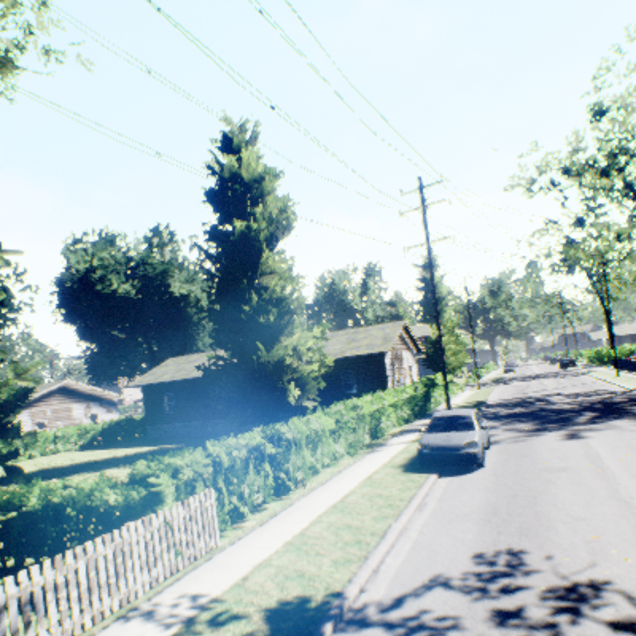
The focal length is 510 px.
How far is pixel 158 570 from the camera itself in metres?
8.42

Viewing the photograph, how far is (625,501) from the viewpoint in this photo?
434 inches

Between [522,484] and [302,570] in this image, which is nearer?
[302,570]

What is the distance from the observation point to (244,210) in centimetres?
3236

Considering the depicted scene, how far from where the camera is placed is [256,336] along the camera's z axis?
31.2m

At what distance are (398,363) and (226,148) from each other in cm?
1846

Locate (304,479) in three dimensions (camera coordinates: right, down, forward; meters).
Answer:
(-0.49, 5.15, 15.56)

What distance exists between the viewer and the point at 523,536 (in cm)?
942

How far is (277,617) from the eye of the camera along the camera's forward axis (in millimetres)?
6685

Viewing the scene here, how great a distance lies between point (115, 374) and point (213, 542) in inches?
2177

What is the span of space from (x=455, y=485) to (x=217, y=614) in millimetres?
8722

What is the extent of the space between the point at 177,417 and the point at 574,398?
2821 centimetres

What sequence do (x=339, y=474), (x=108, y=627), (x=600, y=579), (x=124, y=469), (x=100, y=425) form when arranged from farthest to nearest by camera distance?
1. (x=100, y=425)
2. (x=124, y=469)
3. (x=339, y=474)
4. (x=600, y=579)
5. (x=108, y=627)

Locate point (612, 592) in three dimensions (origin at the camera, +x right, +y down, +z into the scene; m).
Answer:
(3.98, 3.77, 6.96)

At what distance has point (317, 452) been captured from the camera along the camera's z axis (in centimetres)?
1690

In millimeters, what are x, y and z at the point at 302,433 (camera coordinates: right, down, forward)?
(-564, 3823, 16234)

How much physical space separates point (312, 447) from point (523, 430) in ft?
36.3

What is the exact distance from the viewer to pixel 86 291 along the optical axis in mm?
53606

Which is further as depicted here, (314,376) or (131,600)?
(314,376)

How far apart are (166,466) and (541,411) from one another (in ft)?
82.5

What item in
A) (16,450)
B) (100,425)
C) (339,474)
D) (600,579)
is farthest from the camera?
(100,425)

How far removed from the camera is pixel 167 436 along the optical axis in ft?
128

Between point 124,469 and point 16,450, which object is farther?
point 124,469
